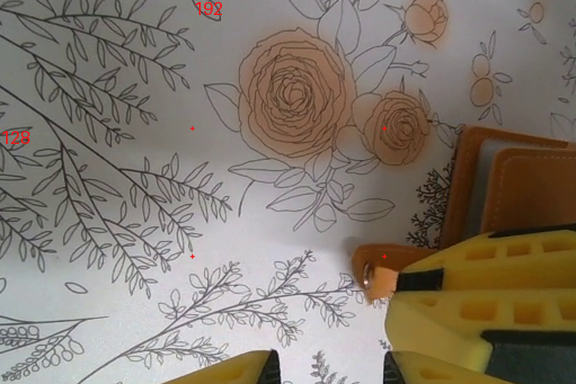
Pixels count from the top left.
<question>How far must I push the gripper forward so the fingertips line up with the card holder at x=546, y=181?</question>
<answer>approx. 0.082 m</answer>
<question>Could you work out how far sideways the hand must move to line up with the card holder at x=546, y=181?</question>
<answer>right 0.081 m</answer>
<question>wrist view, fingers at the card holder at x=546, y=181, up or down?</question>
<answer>up</answer>
